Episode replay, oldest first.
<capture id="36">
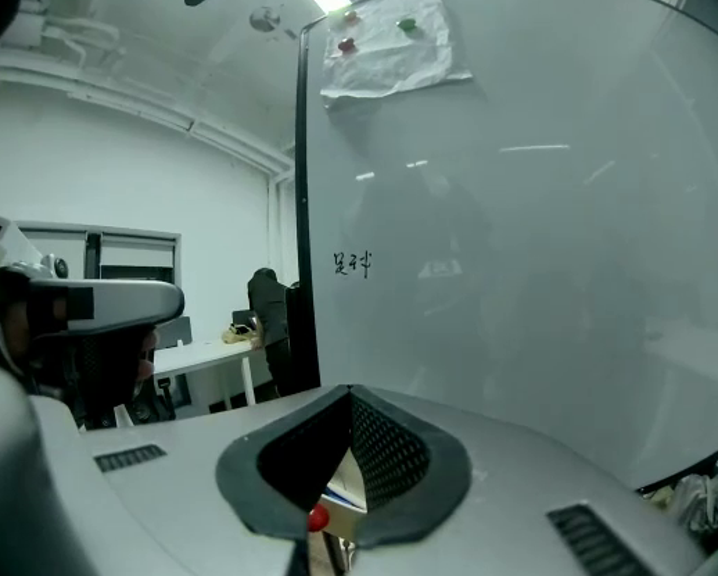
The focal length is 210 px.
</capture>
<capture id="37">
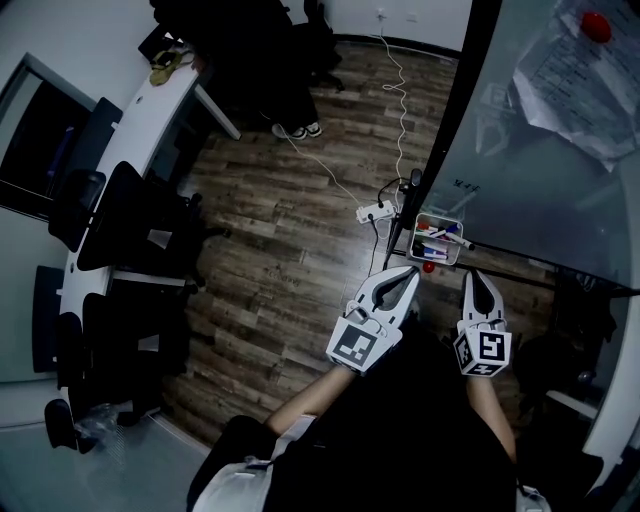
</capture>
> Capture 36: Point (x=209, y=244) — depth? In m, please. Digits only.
1.89
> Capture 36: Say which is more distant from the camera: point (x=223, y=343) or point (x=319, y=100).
point (x=223, y=343)
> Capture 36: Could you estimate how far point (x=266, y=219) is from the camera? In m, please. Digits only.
2.51
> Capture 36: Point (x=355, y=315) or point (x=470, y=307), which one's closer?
point (x=470, y=307)
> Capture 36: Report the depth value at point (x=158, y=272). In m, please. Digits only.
1.56
